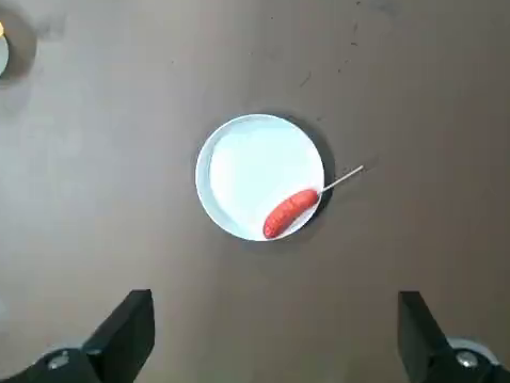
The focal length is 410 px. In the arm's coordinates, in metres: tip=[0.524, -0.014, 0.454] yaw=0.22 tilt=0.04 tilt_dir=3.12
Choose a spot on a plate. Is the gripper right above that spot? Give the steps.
Plate: pixel (258, 159)
Going straight down, the gripper lands at: (307, 155)
Offset right in the picture ≈ -0.070 m
Offset up in the picture ≈ -0.005 m
Picture right, in the arm's axes = (cos(yaw), sin(yaw)) = (cos(0.22), sin(0.22)) = (0.976, 0.218)
Picture up, in the arm's axes = (-sin(yaw), cos(yaw)) = (-0.218, 0.976)
Move = offset right * picture right + offset up * picture up = -0.070 * (0.976, 0.218) + (-0.005) * (-0.218, 0.976) = (-0.067, -0.020) m
New position = tip + move = (0.524, -0.014) + (-0.067, -0.020) = (0.457, -0.034) m
Length of the move = sqrt((-0.067)^2 + (-0.020)^2) = 0.070 m
Lined up (within 0.02 m)? 0.070 >= 0.02, so no
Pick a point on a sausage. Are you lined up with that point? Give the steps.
Sausage: pixel (303, 201)
Going straight down, the gripper lands at: (307, 155)
Offset right in the picture ≈ -0.006 m
Offset up in the picture ≈ -0.061 m
Picture right, in the arm's axes = (cos(yaw), sin(yaw)) = (cos(0.22), sin(0.22)) = (0.976, 0.218)
Picture up, in the arm's axes = (-sin(yaw), cos(yaw)) = (-0.218, 0.976)
Move = offset right * picture right + offset up * picture up = -0.006 * (0.976, 0.218) + (-0.061) * (-0.218, 0.976) = (0.007, -0.061) m
New position = tip + move = (0.524, -0.014) + (0.007, -0.061) = (0.531, -0.075) m
Length of the move = sqrt(0.007^2 + (-0.061)^2) = 0.061 m
Lined up (within 0.02 m)? 0.061 >= 0.02, so no
